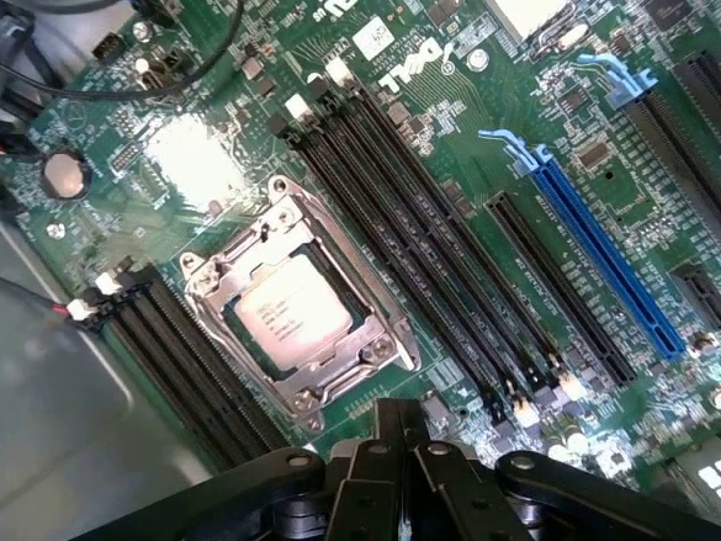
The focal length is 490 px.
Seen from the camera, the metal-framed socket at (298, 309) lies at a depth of two hundred eight millimetres.
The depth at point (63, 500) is one hundred seventy-eight millimetres.
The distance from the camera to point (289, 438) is two hundred twenty-nine millimetres.
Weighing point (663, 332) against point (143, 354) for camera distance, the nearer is point (663, 332).
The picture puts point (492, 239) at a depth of one hundred ninety-six millimetres.
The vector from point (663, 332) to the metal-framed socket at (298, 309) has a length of one hundred forty-three millimetres.
